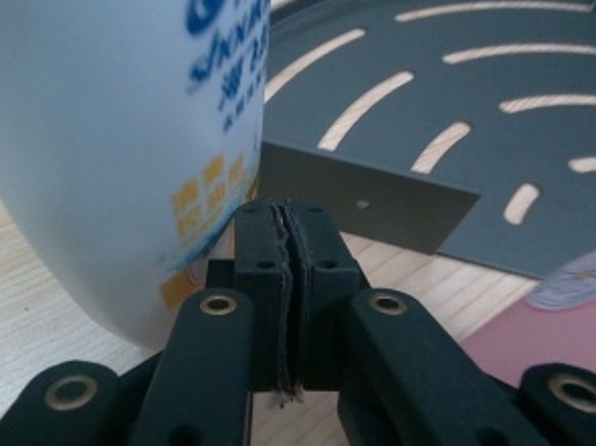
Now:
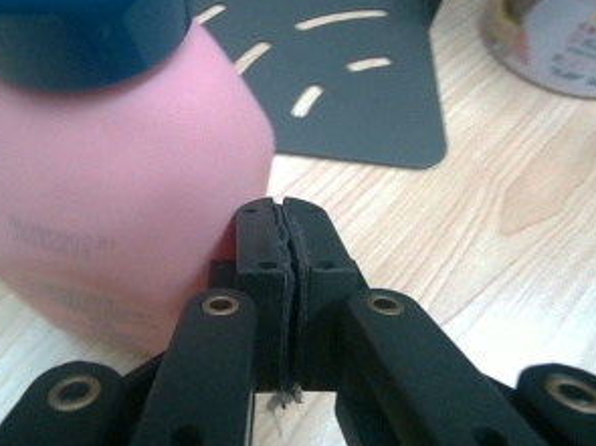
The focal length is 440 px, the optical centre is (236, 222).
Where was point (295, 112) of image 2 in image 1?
[508, 216]
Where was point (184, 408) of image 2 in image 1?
on the gripper
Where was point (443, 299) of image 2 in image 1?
out of view
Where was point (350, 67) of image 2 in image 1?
[574, 166]
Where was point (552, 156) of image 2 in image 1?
out of view
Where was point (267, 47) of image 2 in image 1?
[467, 129]
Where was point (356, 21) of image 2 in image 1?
[573, 107]
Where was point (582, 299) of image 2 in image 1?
out of view
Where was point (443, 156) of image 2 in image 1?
out of view
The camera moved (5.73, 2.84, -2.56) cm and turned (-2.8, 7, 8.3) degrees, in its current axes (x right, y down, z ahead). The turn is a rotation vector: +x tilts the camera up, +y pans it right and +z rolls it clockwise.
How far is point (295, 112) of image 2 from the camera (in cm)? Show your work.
In image 1: (508, 216)
Lens distortion: small
Corrected for the turn = (508, 216) rotated by (2.8, -7, -8.3) degrees = (435, 162)
Parallax in x = 435 − 295 = 140 px
Pixels from centre = 435 − 236 = 199 px
Depth = (focal length × move right − pixels from centre × move ahead) ÷ parallax = (440 × 5.73 − 199 × (-2.56)) ÷ 140 = (2521.2 − (-509.44)) ÷ 140 = 3030.64 ÷ 140 = 21.6 cm
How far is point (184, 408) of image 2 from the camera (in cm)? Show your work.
In image 1: it moves with the camera, so can't triangulate
Depth ≈ 5.3 cm
